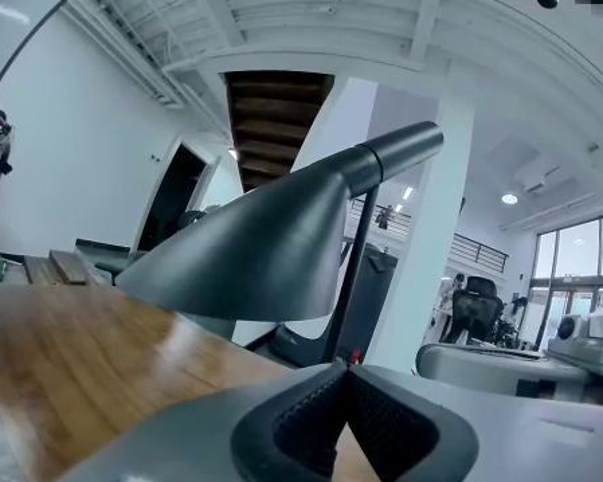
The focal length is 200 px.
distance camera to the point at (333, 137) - 1.76 metres
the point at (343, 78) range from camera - 1.60 metres
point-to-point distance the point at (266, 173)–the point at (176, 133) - 2.03 metres
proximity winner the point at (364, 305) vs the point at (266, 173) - the point at (364, 305)
